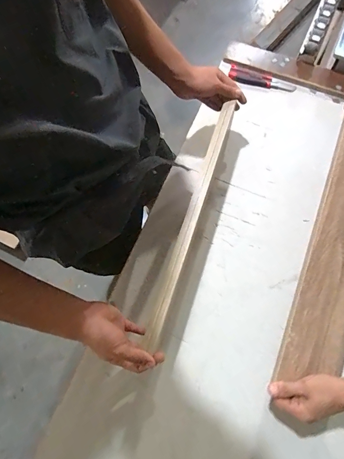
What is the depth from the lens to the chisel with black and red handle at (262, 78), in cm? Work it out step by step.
Edge pixels: (228, 71), (293, 92)
Actual span parallel to the image plane ≈ 18.9 cm
Span in the image = √((293 − 228)² + (92 − 71)²) = 68 px
Focal length ≈ 300 px
Depth = focal length × actual span ÷ span in the image = 300 × 18.9 ÷ 68 = 83.4 cm
